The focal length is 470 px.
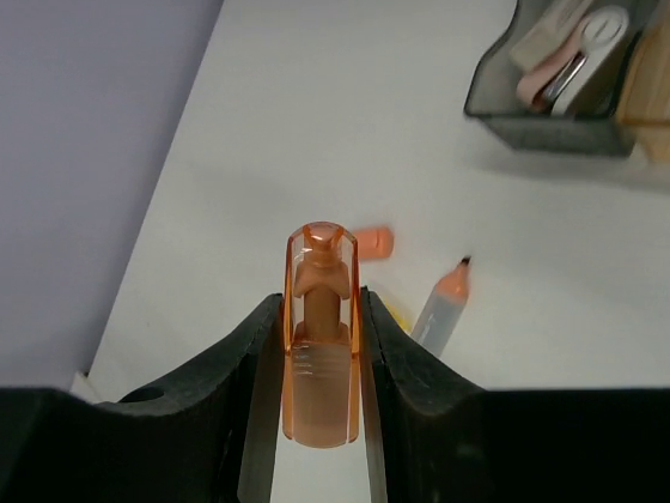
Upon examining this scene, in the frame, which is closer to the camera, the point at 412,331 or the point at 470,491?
the point at 470,491

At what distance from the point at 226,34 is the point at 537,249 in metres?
0.490

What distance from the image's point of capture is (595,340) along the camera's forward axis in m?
0.256

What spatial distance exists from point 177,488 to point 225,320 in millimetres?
427

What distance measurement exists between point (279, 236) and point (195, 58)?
348 millimetres

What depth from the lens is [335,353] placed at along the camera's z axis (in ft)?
0.484

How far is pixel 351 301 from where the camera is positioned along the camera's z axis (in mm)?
141

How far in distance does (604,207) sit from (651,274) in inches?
1.76

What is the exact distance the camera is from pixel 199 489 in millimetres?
60

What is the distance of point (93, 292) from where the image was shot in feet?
2.112

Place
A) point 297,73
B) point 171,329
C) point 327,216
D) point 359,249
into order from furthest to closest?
point 171,329
point 297,73
point 327,216
point 359,249

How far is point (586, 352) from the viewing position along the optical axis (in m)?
0.258

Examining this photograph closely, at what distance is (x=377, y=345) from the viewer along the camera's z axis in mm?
99

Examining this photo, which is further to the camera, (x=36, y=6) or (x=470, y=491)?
(x=36, y=6)

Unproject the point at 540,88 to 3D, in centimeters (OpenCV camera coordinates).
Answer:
(12.4, -9.9, 28.1)

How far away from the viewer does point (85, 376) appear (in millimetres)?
667

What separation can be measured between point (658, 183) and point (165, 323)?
0.485 meters

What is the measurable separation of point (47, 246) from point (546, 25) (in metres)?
0.590

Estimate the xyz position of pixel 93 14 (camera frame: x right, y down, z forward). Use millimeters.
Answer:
(-282, -277, 545)

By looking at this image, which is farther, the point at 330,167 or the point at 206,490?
the point at 330,167

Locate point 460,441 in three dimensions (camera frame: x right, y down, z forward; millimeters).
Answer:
(10, 15, 38)

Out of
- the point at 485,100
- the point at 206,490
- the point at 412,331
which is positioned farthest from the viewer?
the point at 412,331

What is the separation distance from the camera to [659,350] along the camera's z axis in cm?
23.7
